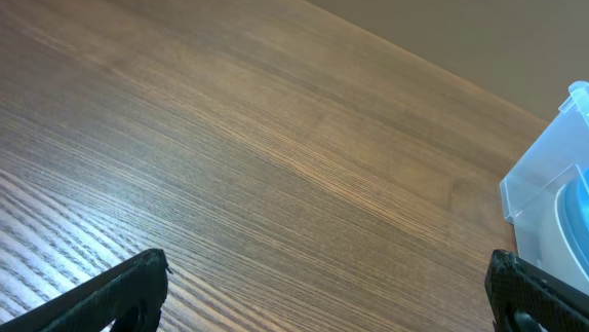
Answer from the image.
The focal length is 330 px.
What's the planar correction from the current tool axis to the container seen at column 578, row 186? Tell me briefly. Shift 20.7 cm right and 7.7 cm down.
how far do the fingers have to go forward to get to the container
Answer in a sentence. Ignoring sideways offset, the container is ahead of the fingertips along the approach axis by 16.2 cm.
